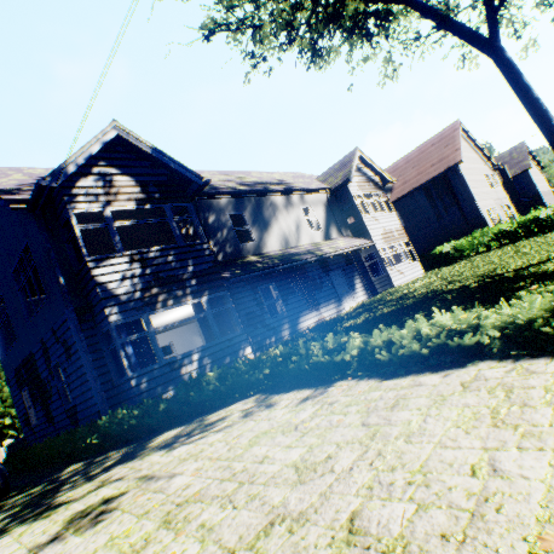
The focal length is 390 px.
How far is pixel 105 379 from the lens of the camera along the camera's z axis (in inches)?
452

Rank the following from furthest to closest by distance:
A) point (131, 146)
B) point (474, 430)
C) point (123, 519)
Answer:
1. point (131, 146)
2. point (123, 519)
3. point (474, 430)

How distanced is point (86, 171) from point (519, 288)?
40.5ft

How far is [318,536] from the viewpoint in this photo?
2.86 metres

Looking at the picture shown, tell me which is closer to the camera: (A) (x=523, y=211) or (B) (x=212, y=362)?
(B) (x=212, y=362)

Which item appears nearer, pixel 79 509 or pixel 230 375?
pixel 79 509

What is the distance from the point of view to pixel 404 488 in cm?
303

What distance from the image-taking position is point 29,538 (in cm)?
497

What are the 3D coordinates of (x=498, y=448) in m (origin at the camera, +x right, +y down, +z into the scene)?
(1.80, 1.38, 3.06)

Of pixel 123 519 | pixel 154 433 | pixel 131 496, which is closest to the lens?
pixel 123 519

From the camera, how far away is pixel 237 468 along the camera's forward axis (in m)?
4.69

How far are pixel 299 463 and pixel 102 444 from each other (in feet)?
28.1

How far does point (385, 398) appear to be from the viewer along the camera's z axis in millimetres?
5177

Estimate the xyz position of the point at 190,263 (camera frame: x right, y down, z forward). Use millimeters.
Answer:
(-2906, -490, 13344)

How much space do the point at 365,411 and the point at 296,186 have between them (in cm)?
1755

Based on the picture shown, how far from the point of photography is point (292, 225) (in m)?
19.4

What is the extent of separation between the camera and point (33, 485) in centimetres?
985

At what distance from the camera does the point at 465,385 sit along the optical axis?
15.1 ft

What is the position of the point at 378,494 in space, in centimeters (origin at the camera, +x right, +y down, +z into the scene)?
(81, 173, 309)

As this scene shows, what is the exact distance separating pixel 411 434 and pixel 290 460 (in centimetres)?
138

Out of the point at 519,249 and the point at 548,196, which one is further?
the point at 548,196

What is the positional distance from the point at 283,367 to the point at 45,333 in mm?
9383

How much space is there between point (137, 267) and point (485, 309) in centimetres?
961
